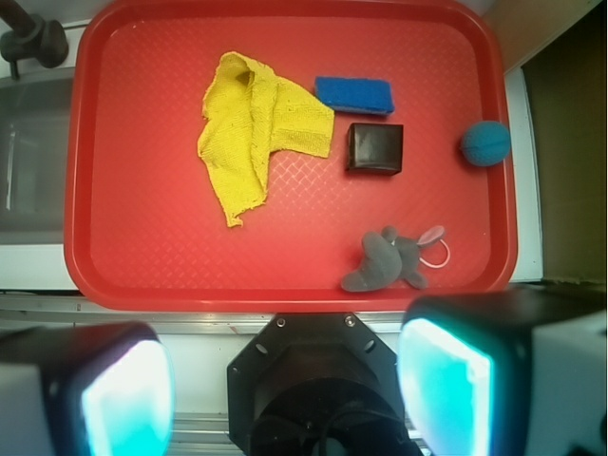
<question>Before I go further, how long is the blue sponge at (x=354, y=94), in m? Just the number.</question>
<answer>0.070</answer>
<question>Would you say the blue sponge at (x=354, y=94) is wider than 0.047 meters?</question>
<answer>nope</answer>
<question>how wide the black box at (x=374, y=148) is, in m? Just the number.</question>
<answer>0.048</answer>
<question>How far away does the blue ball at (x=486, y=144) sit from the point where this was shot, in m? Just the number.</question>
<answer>0.264</answer>
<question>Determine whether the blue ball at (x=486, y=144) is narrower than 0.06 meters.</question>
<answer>yep</answer>
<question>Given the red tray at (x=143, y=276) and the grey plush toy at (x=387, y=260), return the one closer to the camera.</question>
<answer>grey plush toy</answer>
